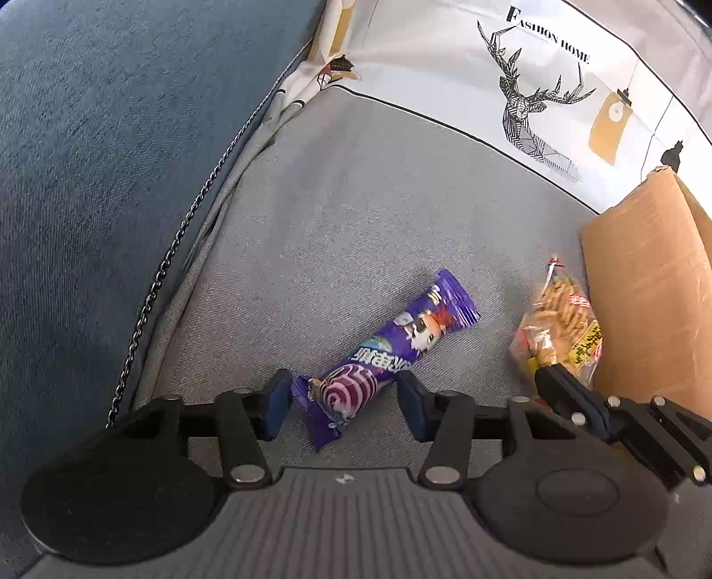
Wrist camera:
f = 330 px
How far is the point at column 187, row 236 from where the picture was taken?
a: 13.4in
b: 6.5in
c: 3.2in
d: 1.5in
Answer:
b
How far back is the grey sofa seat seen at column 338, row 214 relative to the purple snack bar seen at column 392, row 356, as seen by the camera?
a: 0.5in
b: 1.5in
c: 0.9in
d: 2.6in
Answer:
d
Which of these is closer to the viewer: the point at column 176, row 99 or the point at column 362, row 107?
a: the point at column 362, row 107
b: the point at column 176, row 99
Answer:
b
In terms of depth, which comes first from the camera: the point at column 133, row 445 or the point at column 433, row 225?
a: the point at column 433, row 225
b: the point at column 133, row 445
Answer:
b
